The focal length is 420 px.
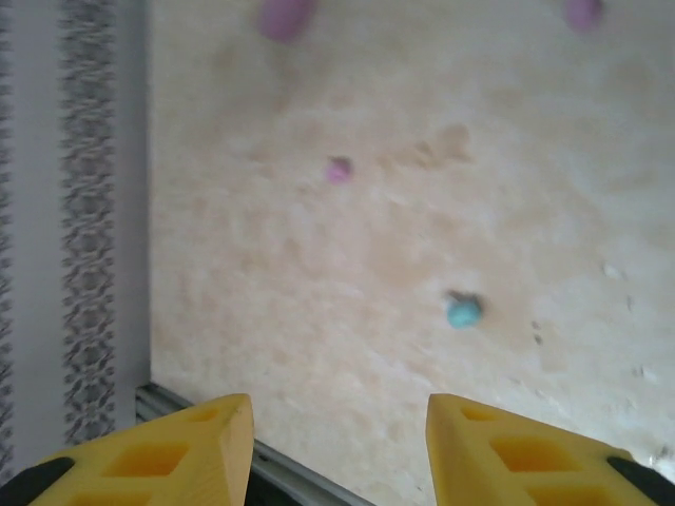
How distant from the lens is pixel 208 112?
1.685 ft

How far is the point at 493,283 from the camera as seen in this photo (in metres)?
0.263

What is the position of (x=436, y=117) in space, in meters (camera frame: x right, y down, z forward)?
(0.069, -0.098, 0.290)

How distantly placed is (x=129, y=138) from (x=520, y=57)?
0.640 m

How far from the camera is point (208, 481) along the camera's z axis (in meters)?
0.064

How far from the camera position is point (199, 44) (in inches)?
20.81

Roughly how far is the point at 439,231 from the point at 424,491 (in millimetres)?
190

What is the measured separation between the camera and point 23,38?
58.7cm

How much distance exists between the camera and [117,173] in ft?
2.217

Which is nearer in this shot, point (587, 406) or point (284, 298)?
point (587, 406)

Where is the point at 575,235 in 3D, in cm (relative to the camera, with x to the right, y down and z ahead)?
(13.2, -1.2, 22.9)

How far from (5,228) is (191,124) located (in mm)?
304

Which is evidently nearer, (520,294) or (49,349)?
(520,294)

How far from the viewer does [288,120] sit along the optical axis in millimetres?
404

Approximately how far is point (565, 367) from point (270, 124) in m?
0.339

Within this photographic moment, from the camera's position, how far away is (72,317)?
63.1 centimetres

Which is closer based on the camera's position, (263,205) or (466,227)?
(466,227)

